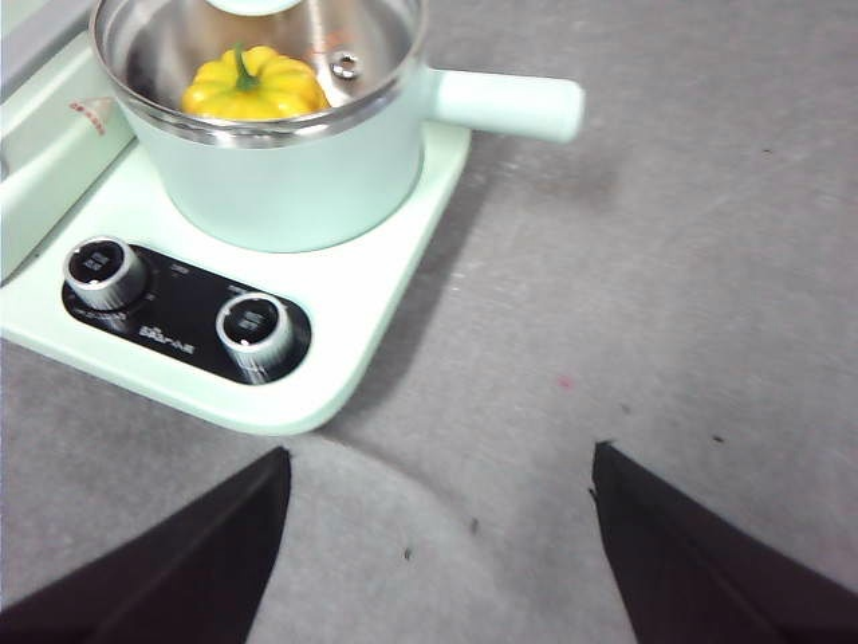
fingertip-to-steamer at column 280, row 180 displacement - Left: 74 millimeters, then up: 31 millimeters, then forward: 181 millimeters
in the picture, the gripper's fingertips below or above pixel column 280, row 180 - Below
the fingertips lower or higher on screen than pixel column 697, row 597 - Higher
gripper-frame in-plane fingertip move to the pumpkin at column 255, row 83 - Left: 98 millimeters, then up: 72 millimeters
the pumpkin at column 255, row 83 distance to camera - 321 millimeters
